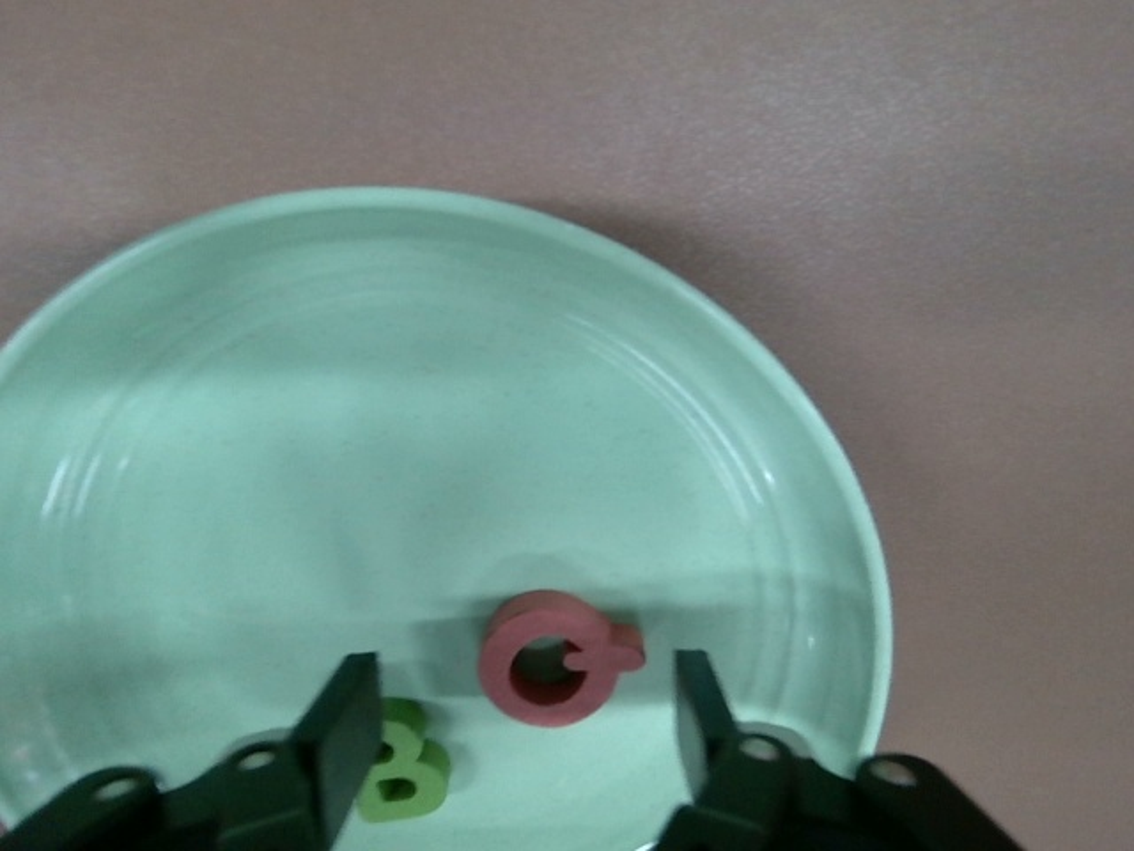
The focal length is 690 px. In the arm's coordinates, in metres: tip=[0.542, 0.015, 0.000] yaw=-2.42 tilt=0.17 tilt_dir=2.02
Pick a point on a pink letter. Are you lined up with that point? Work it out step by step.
Pink letter: at (550, 662)
Where the gripper would land: (525, 678)
Error right in the picture ≈ 0.006 m
Error up in the picture ≈ 0.004 m
Picture right, in the arm's axes = (cos(yaw), sin(yaw)) = (cos(-2.42), sin(-2.42)) = (-0.751, -0.661)
Picture up, in the arm's axes = (-sin(yaw), cos(yaw)) = (0.661, -0.751)
Move = error right × picture right + error up × picture up = 0.006 × (-0.751, -0.661) + 0.004 × (0.661, -0.751) = (-0.002, -0.007) m
Goal = tip + move = (0.542, 0.015) + (-0.002, -0.007) = (0.540, 0.008) m
Distance to move = √((-0.002)² + (-0.007)²) = 0.007 m
Lined up (within 0.02 m)? 0.007 < 0.02, so yes
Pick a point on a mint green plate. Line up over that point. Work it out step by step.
Mint green plate: at (355, 410)
Where the gripper would land: (525, 678)
Error right in the picture ≈ -0.035 m
Error up in the picture ≈ 0.067 m
Picture right, in the arm's axes = (cos(yaw), sin(yaw)) = (cos(-2.42), sin(-2.42)) = (-0.751, -0.661)
Picture up, in the arm's axes = (-sin(yaw), cos(yaw)) = (0.661, -0.751)
Move = error right × picture right + error up × picture up = -0.035 × (-0.751, -0.661) + 0.067 × (0.661, -0.751) = (0.071, -0.027) m
Goal = tip + move = (0.542, 0.015) + (0.071, -0.027) = (0.613, -0.012) m
Distance to move = √(0.071² + (-0.027)²) = 0.076 m
Lined up to begin with (within 0.02 m)? 0.076 ≥ 0.02, so no
